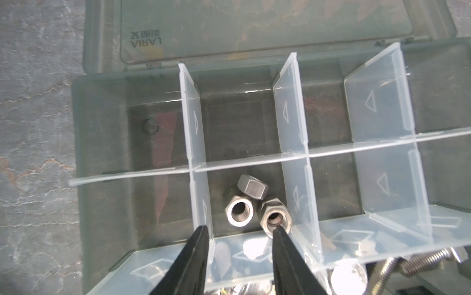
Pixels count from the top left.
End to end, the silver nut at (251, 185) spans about 3 centimeters.
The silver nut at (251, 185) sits 14 centimeters from the camera.
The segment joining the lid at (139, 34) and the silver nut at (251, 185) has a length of 16 centimeters.
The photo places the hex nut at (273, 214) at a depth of 14 centimeters.
